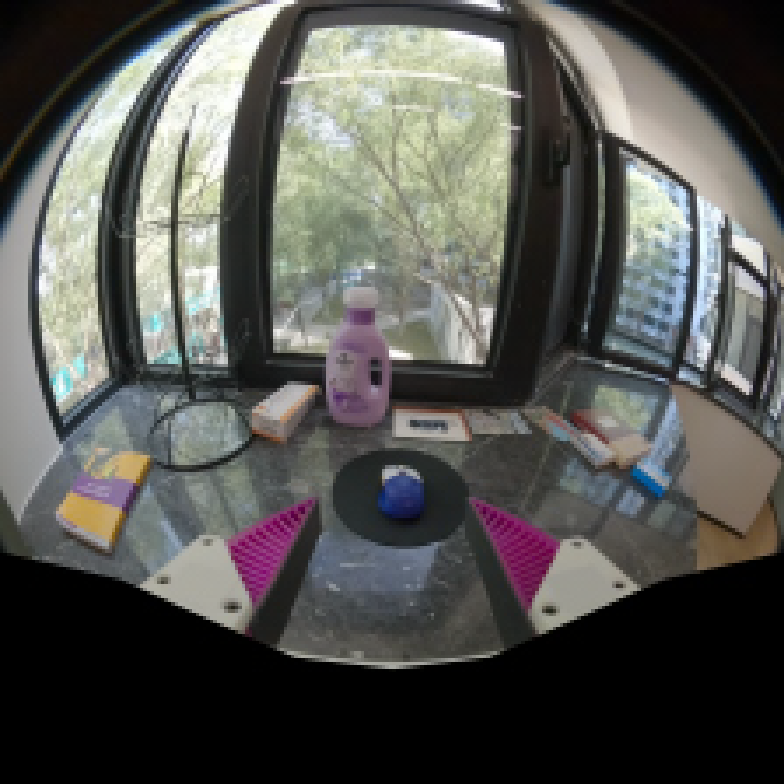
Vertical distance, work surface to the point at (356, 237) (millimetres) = 370
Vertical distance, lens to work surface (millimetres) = 352
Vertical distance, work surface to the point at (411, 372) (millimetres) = 80
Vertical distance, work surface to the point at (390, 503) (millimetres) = 33
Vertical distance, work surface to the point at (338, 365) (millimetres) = 132
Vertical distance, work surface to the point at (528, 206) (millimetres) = 481
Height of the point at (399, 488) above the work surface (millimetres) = 51
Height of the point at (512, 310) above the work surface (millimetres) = 247
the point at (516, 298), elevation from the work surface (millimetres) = 276
